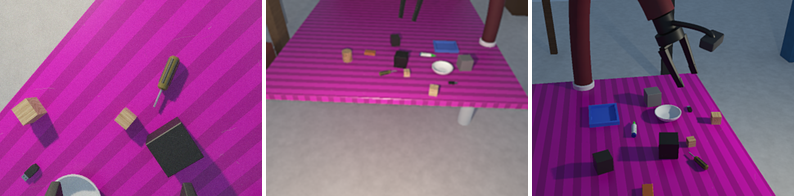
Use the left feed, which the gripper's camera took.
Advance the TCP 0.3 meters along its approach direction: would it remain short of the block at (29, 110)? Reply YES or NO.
NO
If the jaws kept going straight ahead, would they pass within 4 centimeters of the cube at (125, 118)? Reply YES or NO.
NO
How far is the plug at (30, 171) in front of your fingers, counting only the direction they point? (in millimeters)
About 205 millimeters, forward only.
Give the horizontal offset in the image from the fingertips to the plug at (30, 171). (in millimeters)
Probably 173 millimeters left.
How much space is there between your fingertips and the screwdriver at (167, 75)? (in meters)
Distance is 0.247 meters.
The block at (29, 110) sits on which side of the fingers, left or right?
Left for the block at (29, 110).
